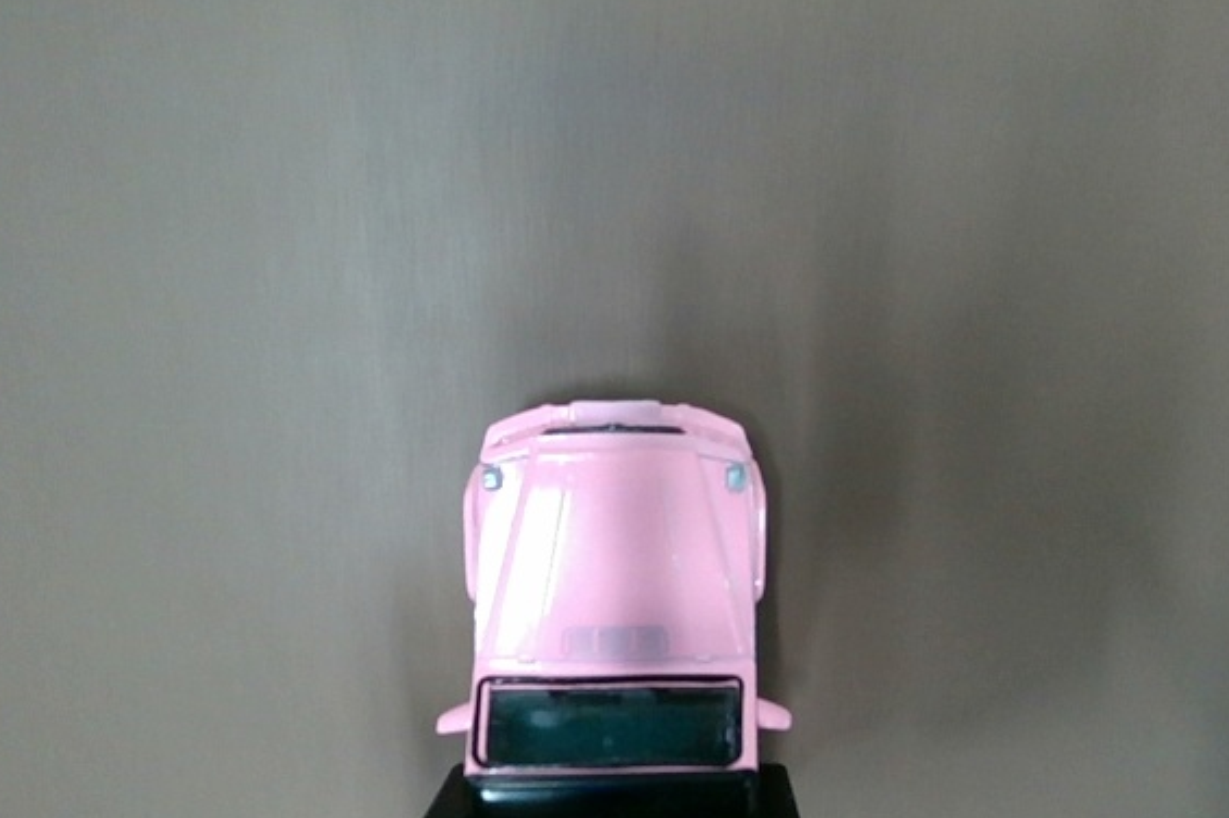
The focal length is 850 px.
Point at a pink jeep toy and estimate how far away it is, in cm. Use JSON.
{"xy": [612, 512], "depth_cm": 14.0}
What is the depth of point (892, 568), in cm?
17.0
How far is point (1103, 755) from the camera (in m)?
0.18
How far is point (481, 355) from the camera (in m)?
0.16
